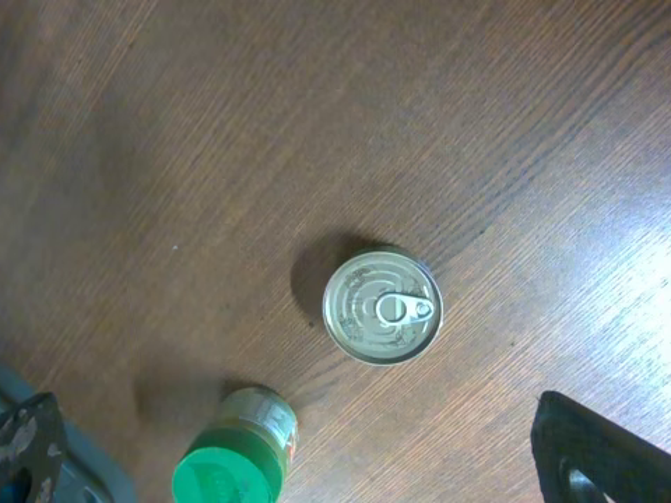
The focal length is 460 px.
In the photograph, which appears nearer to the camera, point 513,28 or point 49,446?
point 49,446

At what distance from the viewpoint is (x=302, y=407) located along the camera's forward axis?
34.8 cm

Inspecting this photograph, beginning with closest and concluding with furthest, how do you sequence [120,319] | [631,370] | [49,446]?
1. [49,446]
2. [631,370]
3. [120,319]

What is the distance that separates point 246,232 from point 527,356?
0.214 metres

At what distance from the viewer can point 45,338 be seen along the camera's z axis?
0.368m

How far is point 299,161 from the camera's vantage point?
12.44 inches

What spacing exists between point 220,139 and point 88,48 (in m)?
0.122

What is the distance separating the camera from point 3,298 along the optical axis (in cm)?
36.7

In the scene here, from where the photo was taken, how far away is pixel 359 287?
29.4 cm

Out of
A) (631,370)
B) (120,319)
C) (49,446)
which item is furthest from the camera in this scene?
(120,319)

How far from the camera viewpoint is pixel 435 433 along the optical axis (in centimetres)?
33.8

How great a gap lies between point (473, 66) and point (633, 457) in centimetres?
27.1

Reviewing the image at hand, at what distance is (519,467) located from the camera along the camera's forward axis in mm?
334

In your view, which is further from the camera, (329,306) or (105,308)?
(105,308)

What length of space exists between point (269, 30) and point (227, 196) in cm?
11.8

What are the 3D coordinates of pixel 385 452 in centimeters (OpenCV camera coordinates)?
(3.7, 15.1, 34.5)

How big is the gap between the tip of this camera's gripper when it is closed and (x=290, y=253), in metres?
0.237

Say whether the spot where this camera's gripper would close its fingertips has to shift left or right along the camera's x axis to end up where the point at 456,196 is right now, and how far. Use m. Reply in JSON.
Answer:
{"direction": "right", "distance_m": 0.087}

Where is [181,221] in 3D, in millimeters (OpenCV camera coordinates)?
(-117, -23, 334)

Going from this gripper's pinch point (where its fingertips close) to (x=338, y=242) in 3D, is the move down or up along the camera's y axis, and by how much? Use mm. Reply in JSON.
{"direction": "up", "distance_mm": 41}

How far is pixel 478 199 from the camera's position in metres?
0.305

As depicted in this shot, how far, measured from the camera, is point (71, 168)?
1.110 ft

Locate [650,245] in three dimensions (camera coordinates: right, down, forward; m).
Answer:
(0.197, -0.004, 0.298)

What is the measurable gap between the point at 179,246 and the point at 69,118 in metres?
0.131

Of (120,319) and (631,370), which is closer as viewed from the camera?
(631,370)

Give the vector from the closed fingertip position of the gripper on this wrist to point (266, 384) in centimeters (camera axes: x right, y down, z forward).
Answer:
(-4.7, 6.9, 25.4)

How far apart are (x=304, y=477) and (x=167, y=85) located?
317mm
